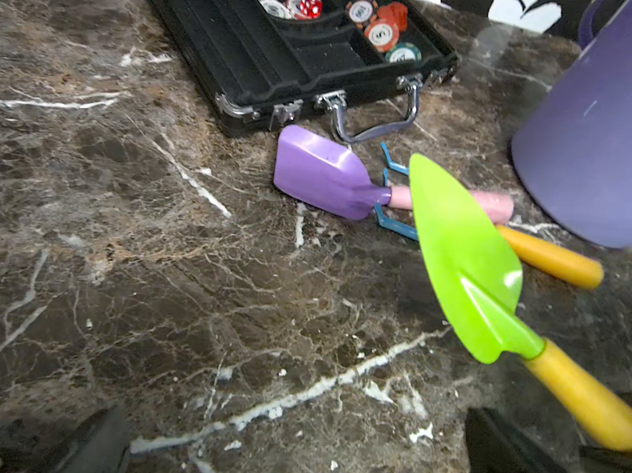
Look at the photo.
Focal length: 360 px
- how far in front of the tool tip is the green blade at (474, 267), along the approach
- Roughly 8.9 cm ahead of the tips.
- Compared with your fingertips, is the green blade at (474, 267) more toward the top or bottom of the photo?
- The green blade at (474, 267) is closer to the top edge than the fingertips.
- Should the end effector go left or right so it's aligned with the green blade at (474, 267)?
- Easy: right.
